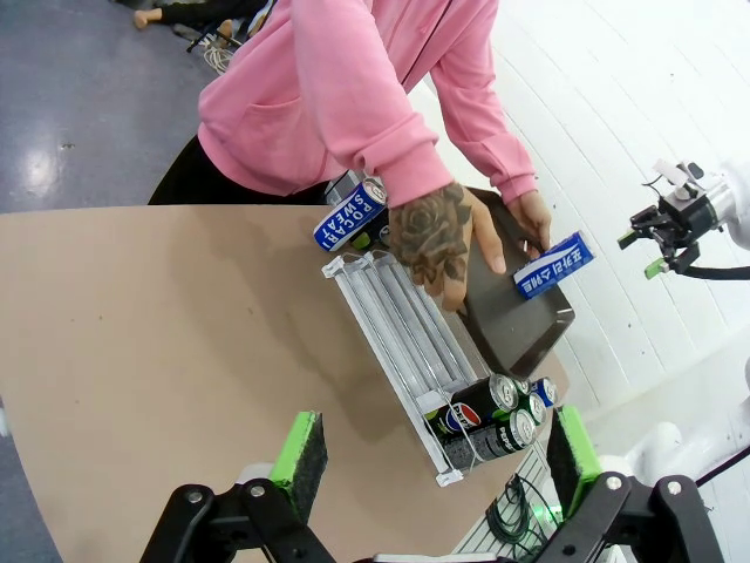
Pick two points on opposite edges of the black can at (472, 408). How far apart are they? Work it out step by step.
Physical span ≈ 5.6 cm
Endpoints: (464, 388), (480, 425)
Apparent span = √((480 - 464)² + (425 - 388)²) = 40 px
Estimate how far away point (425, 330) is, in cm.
73.4
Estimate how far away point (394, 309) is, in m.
0.71
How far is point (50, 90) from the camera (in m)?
1.34
